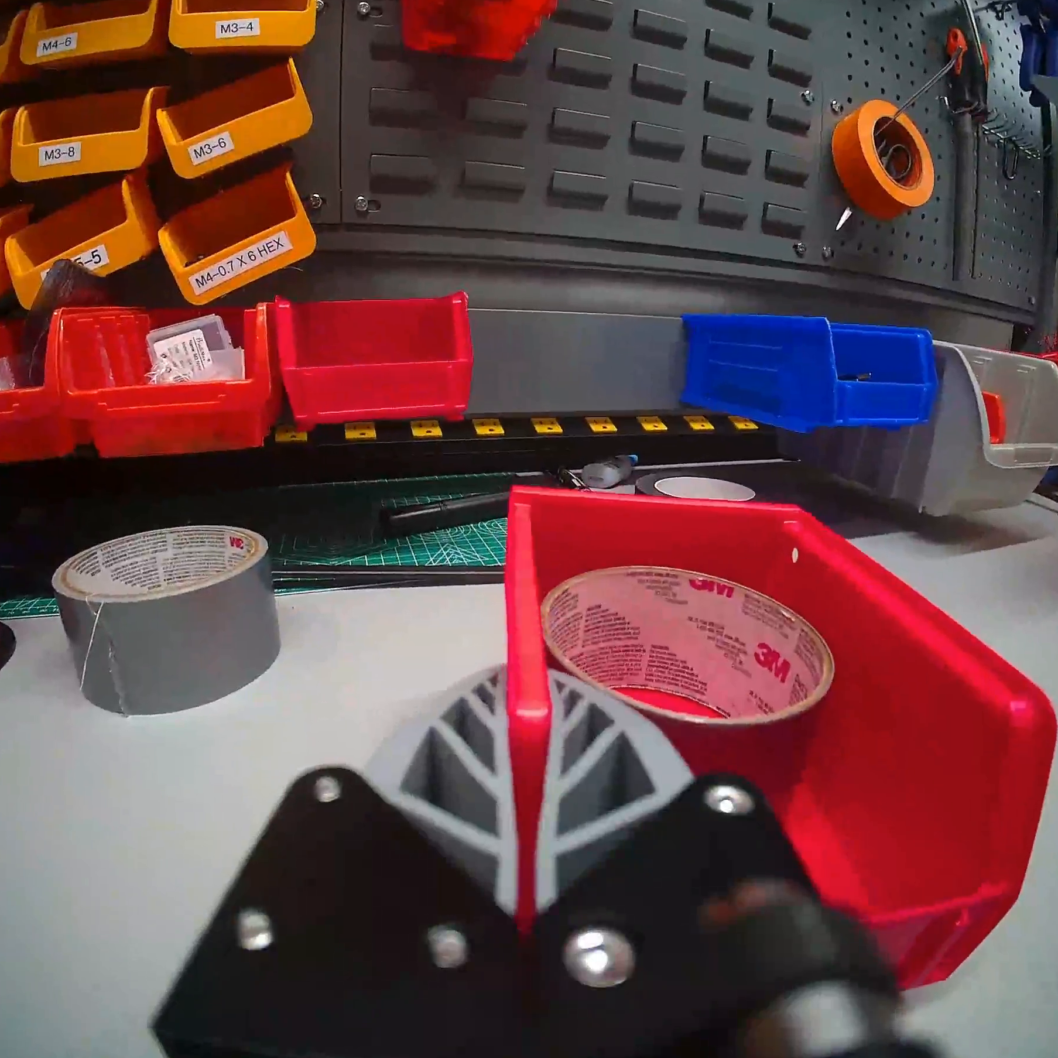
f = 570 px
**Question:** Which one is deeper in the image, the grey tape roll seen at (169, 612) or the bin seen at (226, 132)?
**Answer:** Of the pair the bin seen at (226, 132) and the grey tape roll seen at (169, 612), the one farther out is the bin.

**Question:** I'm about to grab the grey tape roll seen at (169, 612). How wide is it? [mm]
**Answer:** The physical width of the grey tape roll seen at (169, 612) comes out to 80 mm.

